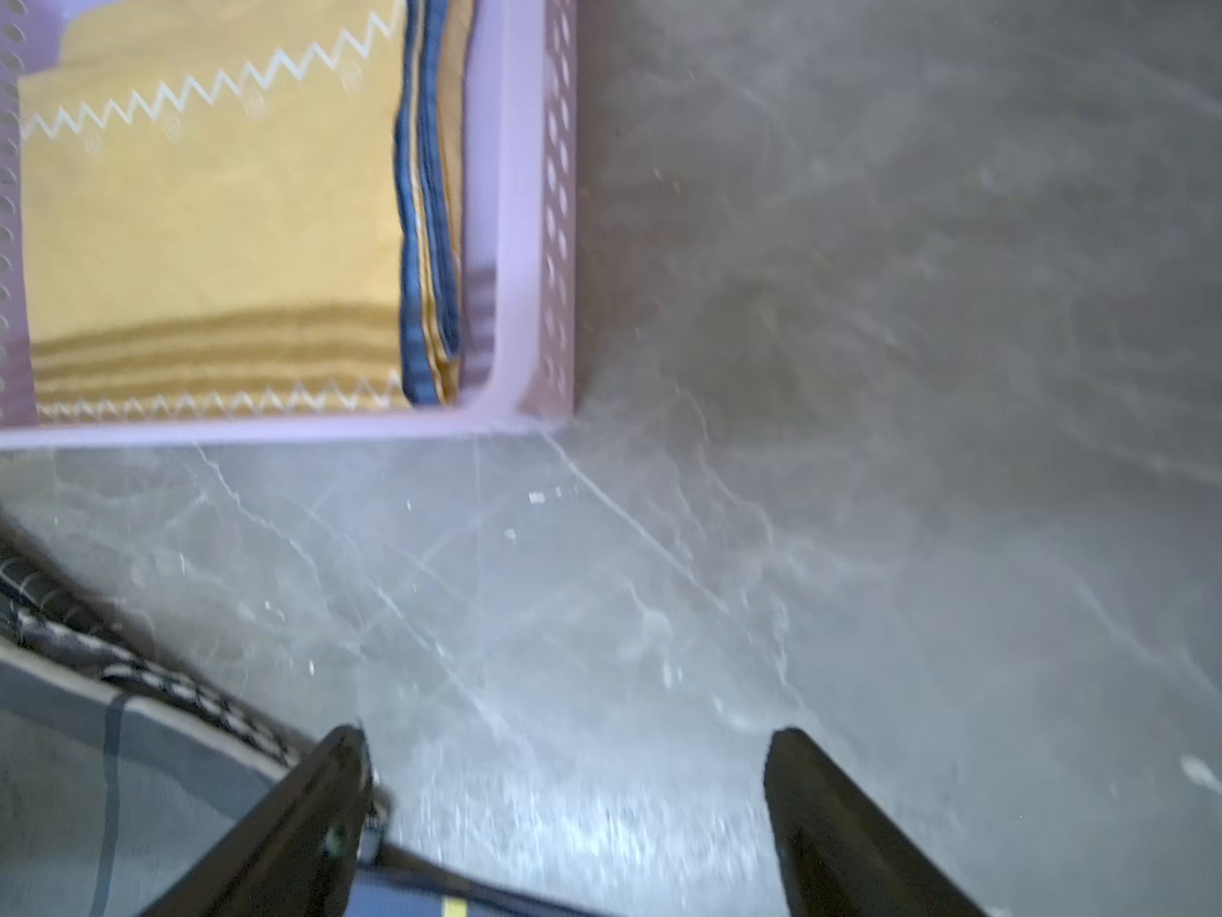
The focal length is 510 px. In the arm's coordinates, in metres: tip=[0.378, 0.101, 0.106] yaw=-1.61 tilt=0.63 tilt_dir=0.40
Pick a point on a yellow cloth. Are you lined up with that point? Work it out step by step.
Yellow cloth: at (214, 234)
Spot straight below the gripper: (636, 634)
Gap right in the picture ≈ -0.186 m
Gap up in the picture ≈ 0.159 m
Picture right, in the arm's axes = (cos(yaw), sin(yaw)) = (cos(-1.61), sin(-1.61)) = (-0.039, -0.999)
Picture up, in the arm's axes = (-sin(yaw), cos(yaw)) = (0.999, -0.039)
Move = gap right × picture right + gap up × picture up = -0.186 × (-0.039, -0.999) + 0.159 × (0.999, -0.039) = (0.166, 0.180) m
New position = tip + move = (0.378, 0.101) + (0.166, 0.180) = (0.544, 0.281) m
Length of the move = √(0.166² + 0.180²) = 0.245 m
Lined up (within 0.02 m)? 0.245 ≥ 0.02, so no
